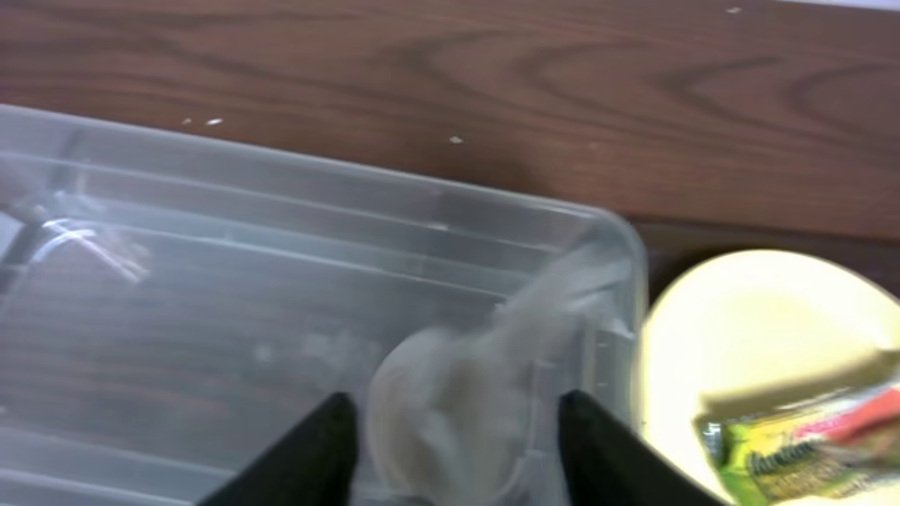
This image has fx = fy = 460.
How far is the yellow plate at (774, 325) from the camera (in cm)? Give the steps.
Real size ~ 9.3 cm
Edge pixels: (690, 271), (795, 399)
Size in pixels = sqrt((795 - 690)**2 + (399 - 271)**2) = 166 px
Distance = focal length * real size / size in pixels = 460 * 9.3 / 166 = 25.8 cm
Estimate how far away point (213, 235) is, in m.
0.269
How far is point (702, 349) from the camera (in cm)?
25.8
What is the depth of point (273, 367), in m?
0.243
